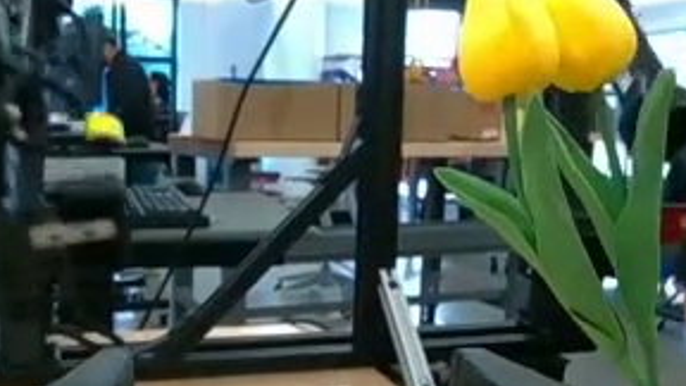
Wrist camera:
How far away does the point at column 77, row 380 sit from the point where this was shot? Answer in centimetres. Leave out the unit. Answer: 8.7
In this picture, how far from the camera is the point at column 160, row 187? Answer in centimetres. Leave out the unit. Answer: 168.7
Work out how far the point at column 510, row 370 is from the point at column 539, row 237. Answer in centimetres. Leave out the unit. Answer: 20.6
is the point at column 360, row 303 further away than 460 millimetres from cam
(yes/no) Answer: yes
